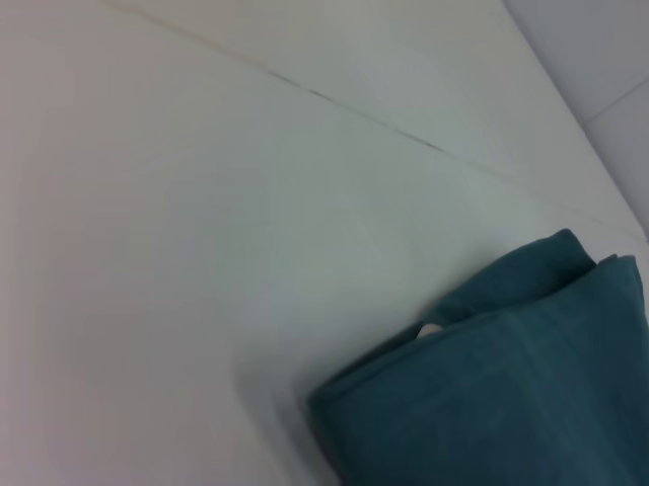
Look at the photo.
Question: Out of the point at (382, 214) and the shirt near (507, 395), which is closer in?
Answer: The shirt near (507, 395).

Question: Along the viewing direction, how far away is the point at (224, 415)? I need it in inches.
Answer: 7.7 in.

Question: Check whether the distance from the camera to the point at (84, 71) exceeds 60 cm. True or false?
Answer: False.

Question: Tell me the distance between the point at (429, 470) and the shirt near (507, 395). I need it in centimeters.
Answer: 4.9 cm.

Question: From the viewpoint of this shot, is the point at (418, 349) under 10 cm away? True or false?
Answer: False.

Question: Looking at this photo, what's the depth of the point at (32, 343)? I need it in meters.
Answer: 0.168 m.

